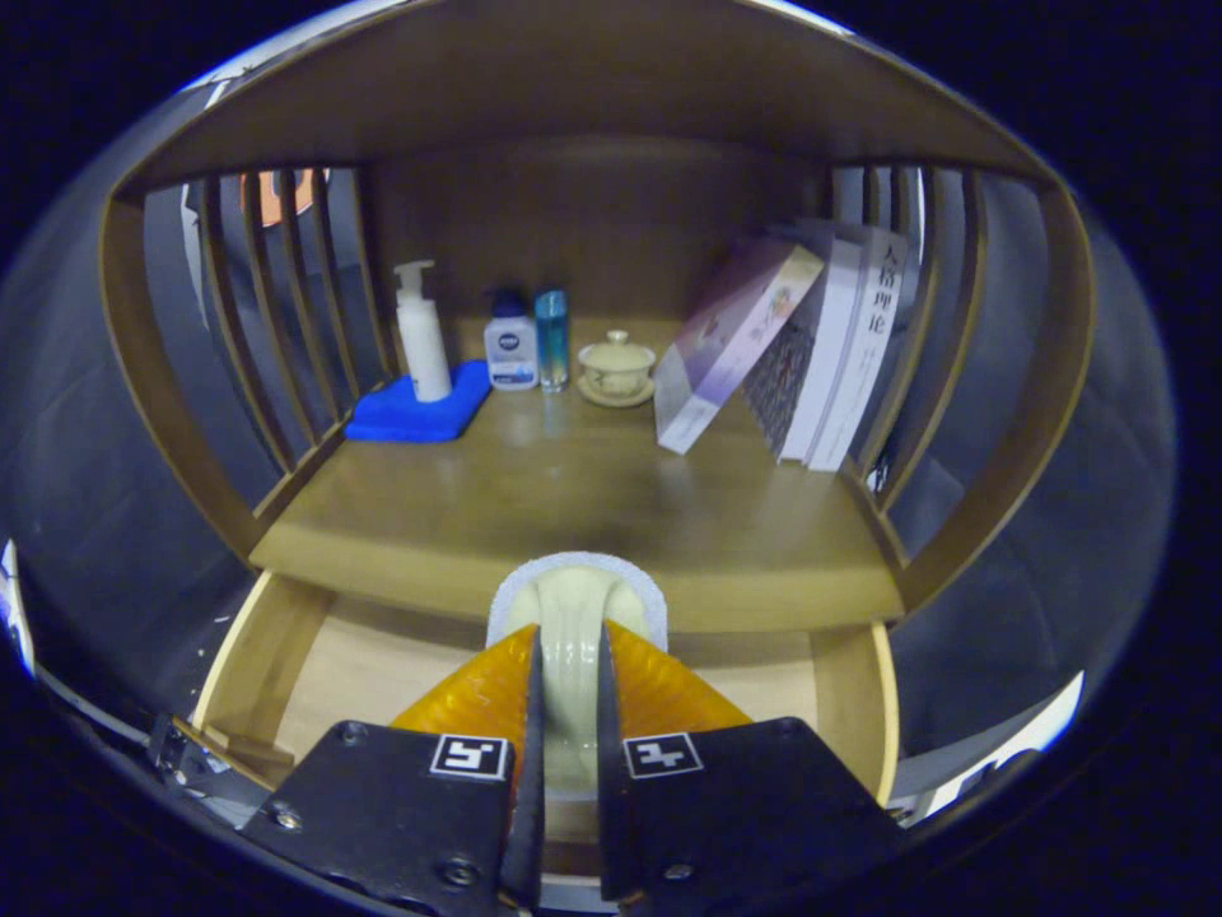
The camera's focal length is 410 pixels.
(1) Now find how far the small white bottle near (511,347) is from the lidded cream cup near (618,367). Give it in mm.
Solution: roughly 128 mm
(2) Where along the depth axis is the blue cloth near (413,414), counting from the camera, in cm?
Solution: roughly 39.7 cm
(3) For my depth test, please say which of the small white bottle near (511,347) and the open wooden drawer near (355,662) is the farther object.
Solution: the small white bottle
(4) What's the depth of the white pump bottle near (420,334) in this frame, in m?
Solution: roughly 0.396 m
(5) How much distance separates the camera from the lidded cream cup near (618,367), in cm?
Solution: roughly 39.7 cm
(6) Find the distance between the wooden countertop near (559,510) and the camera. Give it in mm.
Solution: roughly 317 mm
